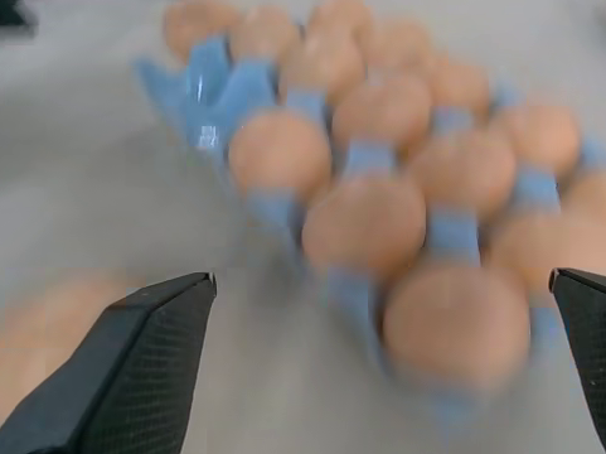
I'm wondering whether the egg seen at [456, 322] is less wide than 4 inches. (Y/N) Y.
